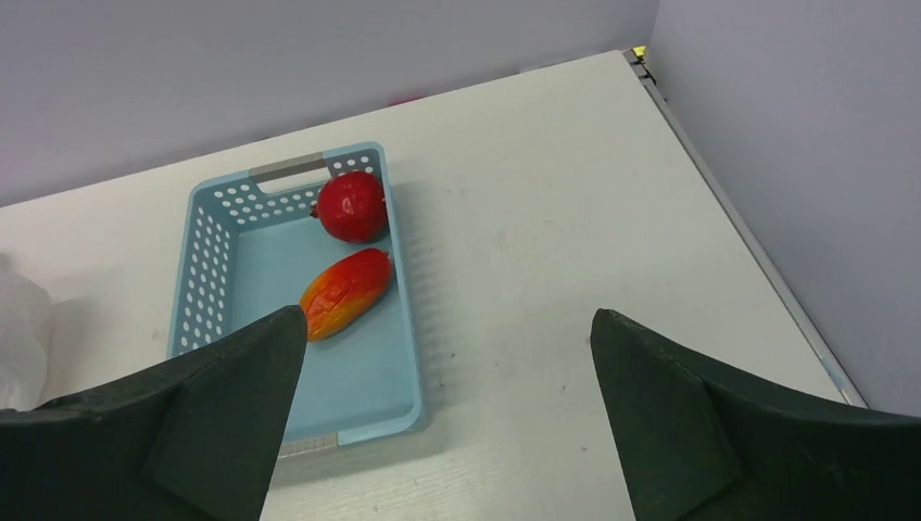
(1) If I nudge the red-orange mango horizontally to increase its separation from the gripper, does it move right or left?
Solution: left
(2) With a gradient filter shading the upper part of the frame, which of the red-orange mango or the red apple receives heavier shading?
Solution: the red apple
